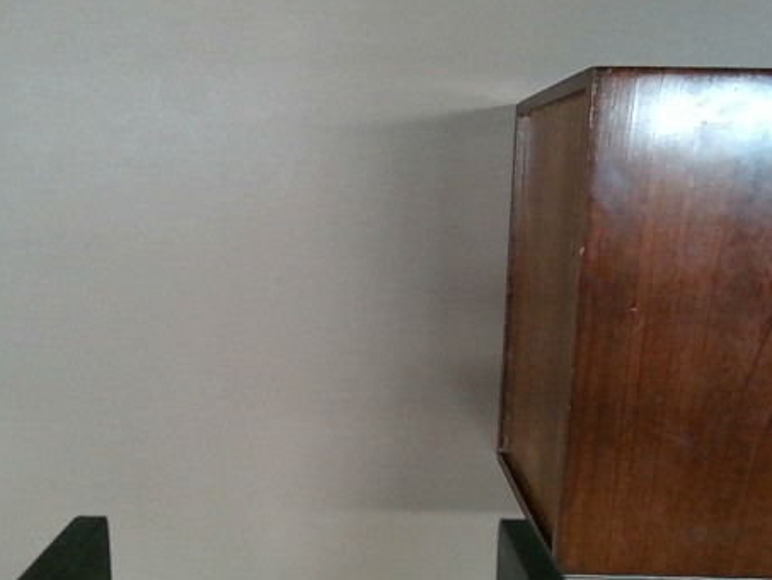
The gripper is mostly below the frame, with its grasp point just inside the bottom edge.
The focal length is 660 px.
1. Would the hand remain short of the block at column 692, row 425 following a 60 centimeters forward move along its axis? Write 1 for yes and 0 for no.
0
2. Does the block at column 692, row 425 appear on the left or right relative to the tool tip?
Looks like right.
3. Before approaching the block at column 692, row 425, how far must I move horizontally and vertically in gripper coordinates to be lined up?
It's 24.4 centimeters to the right and 4.4 centimeters down.
